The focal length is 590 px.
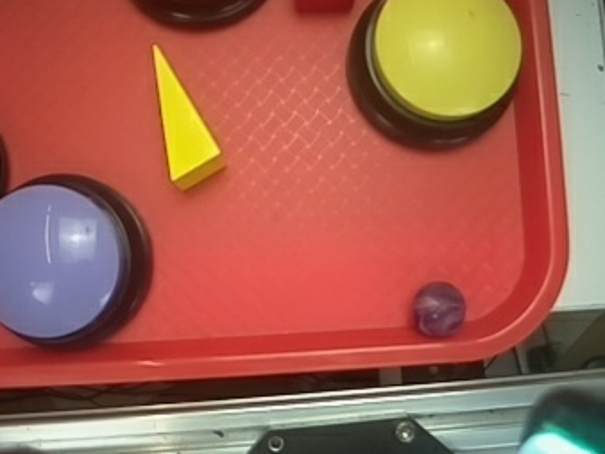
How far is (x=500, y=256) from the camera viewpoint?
0.295m

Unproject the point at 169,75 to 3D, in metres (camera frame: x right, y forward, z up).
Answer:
(-0.061, 0.276, 0.070)

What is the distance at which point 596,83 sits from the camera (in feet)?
1.010

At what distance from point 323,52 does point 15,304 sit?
18.9 cm

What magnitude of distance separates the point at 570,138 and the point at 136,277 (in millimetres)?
227

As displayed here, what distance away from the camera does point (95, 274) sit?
25.7 cm

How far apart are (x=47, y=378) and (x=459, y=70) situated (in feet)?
0.774

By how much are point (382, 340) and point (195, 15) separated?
7.19 inches

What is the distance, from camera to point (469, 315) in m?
0.291

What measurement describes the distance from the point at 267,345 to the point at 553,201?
0.155 metres

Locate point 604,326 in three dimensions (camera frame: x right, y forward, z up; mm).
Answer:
(160, 304, -52)

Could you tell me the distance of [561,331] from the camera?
0.301 meters

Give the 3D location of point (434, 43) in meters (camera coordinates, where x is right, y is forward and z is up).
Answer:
(0.059, 0.269, 0.082)

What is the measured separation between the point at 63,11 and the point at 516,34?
0.222 meters

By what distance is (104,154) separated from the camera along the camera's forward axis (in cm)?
29.5

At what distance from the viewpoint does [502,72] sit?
271 mm

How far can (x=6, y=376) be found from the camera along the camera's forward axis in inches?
10.56

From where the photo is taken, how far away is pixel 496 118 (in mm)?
292
